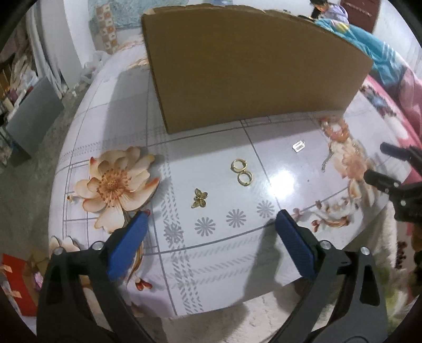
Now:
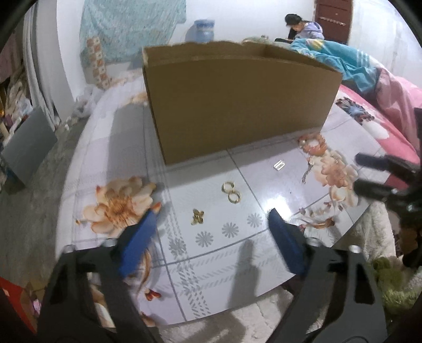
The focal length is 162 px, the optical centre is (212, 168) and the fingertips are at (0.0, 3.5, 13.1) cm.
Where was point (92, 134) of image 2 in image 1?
[92, 99]
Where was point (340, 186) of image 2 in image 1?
[359, 181]
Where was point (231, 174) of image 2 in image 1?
[244, 150]
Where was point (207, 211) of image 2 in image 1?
[211, 193]
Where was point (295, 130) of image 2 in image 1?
[317, 110]
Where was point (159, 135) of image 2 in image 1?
[160, 97]
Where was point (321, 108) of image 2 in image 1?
[346, 90]
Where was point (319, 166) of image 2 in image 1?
[340, 154]
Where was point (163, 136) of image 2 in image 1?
[165, 98]
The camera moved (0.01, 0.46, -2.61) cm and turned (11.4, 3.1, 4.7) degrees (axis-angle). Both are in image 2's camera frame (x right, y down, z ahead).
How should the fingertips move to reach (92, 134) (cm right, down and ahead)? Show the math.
Same point in image 1: (92, 99)
Lens distortion: too large to triangulate
Depth by eye ≈ 22.2 cm
Right of the camera ≈ -21.0 cm
Down from the camera ≈ -5.9 cm
Offset = (right, down, depth) − fingertips = (-21.0, -5.9, 22.2) − (0.0, 3.5, 13.1) = (-21.0, -9.4, 9.1) cm
Would closing now pinch that exact spot? no
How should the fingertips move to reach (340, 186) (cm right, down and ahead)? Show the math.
Same point in image 1: (359, 181)
Lens distortion: too large to triangulate
Depth by eye ≈ 16.3 cm
Right of the camera ≈ 16.9 cm
Down from the camera ≈ 2.4 cm
Offset = (right, down, depth) − fingertips = (16.9, 2.4, 16.3) − (0.0, 3.5, 13.1) = (16.9, -1.1, 3.2) cm
Would closing now pinch that exact spot? no
